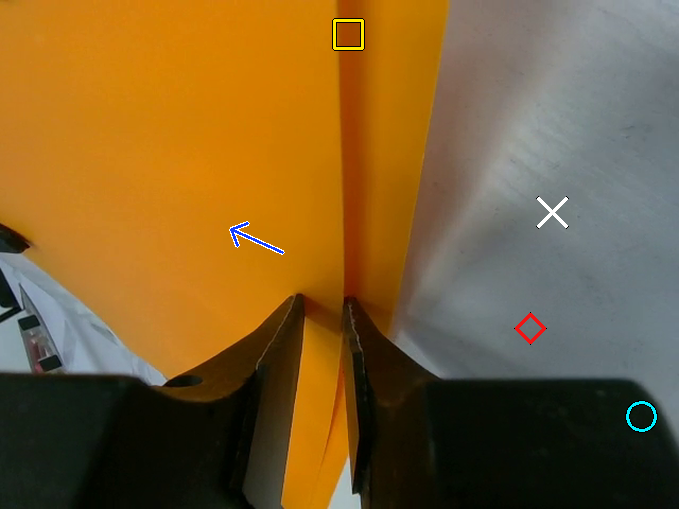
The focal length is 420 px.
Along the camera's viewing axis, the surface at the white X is 10.4 cm out.
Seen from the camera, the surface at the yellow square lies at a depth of 10.4 cm.
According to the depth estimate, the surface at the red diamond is 11.7 cm from the camera.
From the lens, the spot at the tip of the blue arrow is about 16.2 cm away.
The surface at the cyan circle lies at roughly 3.2 cm from the camera.
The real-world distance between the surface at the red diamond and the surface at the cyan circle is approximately 9.0 cm.
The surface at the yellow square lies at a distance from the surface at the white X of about 6.8 cm.
